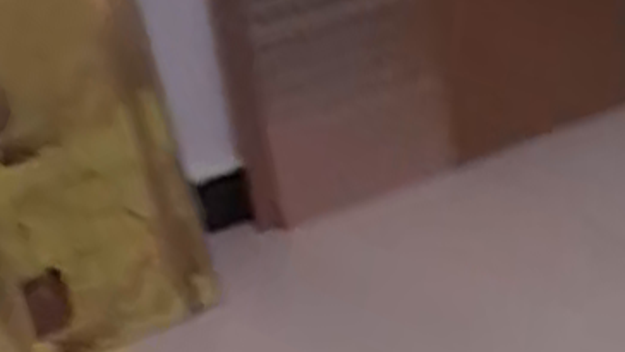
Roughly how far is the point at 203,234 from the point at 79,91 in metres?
0.26

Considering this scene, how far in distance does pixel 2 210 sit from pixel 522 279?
69.5 cm

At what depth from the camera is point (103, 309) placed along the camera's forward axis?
1.46m

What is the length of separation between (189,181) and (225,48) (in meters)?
0.21

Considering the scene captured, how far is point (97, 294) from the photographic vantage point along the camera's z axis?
144.0 centimetres

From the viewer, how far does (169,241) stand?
58.04 inches

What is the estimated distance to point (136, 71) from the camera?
56.92 inches

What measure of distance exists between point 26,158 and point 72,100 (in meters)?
0.09

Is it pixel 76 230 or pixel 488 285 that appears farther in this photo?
pixel 488 285

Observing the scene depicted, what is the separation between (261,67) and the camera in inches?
64.42

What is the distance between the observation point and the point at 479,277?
5.406 ft

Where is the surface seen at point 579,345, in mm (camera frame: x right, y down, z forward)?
(350, 223, 1535)

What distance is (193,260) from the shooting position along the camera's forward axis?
1490 mm

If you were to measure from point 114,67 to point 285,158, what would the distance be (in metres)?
0.37

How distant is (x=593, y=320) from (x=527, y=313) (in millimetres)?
101

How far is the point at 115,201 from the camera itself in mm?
1442

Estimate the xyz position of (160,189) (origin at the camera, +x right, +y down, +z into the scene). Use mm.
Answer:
(-192, 17, 1485)

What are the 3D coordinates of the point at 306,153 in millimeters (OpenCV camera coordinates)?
(-9, -33, 1717)

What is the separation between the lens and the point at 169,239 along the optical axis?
147.6 cm

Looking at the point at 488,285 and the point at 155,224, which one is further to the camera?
the point at 488,285
